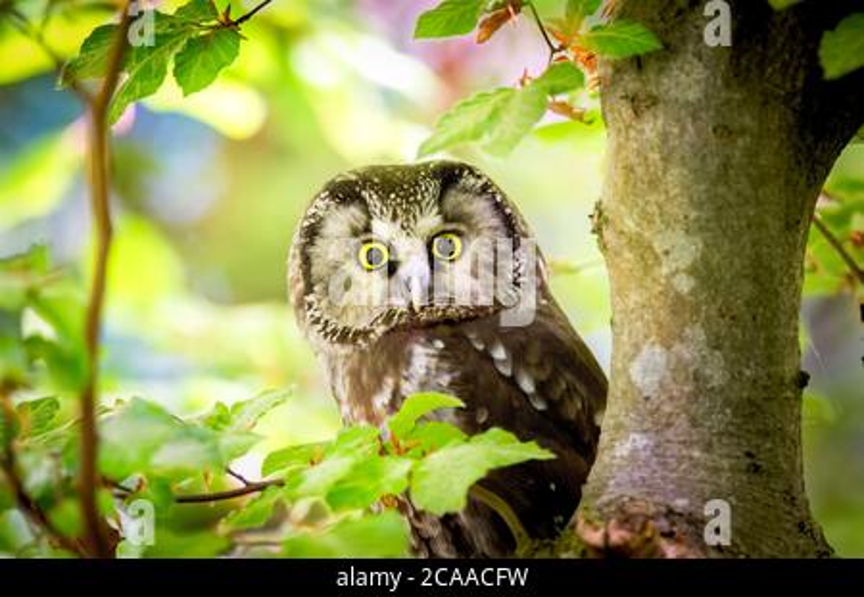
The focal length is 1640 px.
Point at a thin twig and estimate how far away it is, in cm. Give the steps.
Pixel: (229, 492)
Edge pixels: (177, 501), (283, 482)
Apparent span = sqrt((283 - 177)^2 + (501 - 482)^2) = 108 px
Real span ≈ 3.7 cm
Distance = focal length * real span / apparent span = 1640 * 3.7 / 108 = 56.2 cm
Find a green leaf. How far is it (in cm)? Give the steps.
Pixel: (502, 114)
Edge pixels: (419, 152), (582, 75)
Apparent span = sqrt((582 - 419)^2 + (152 - 75)^2) = 180 px
Real span ≈ 6.5 cm
Distance = focal length * real span / apparent span = 1640 * 6.5 / 180 = 59.2 cm
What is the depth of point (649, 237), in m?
0.607
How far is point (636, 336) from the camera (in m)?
0.607
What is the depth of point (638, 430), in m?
0.593
